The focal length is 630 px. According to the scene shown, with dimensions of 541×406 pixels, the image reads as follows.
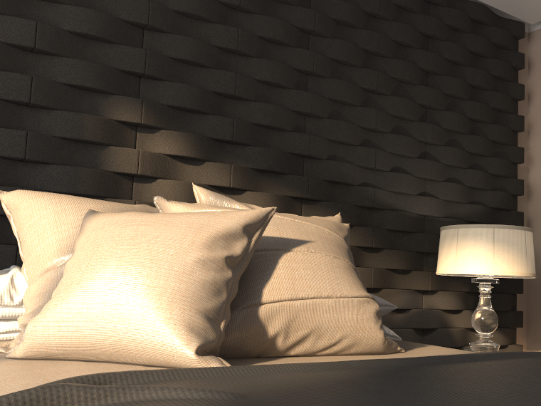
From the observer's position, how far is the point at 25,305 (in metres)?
1.64

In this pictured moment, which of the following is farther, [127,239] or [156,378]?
[127,239]

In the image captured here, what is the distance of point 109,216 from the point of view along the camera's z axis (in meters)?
1.56

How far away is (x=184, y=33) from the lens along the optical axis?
265 centimetres

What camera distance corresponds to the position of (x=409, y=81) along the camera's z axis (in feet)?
10.8

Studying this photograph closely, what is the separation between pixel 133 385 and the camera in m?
0.92

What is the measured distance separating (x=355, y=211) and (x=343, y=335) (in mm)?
1488

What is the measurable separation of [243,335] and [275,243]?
28cm

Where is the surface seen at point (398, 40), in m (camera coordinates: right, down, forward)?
(0.68, -0.85, 3.27)

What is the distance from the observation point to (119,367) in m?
1.31

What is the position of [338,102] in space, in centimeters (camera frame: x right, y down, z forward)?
(33, -49, 306)

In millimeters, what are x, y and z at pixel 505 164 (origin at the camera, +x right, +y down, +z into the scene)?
(1401, -228, 3639)

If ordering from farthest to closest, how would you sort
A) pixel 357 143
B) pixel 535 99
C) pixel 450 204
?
pixel 535 99 > pixel 450 204 > pixel 357 143

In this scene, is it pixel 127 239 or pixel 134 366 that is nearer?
pixel 134 366

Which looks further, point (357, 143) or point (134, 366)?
point (357, 143)

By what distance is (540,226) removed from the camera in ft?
12.4

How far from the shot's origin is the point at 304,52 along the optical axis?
2.93 m

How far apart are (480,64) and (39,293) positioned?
2934 mm

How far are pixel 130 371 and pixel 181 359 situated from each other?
0.79 feet

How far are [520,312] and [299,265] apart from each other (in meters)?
2.50

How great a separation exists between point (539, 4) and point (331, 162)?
5.74 feet

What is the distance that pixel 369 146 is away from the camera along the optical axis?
314 centimetres

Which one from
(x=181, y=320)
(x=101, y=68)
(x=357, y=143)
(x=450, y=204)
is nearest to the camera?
(x=181, y=320)
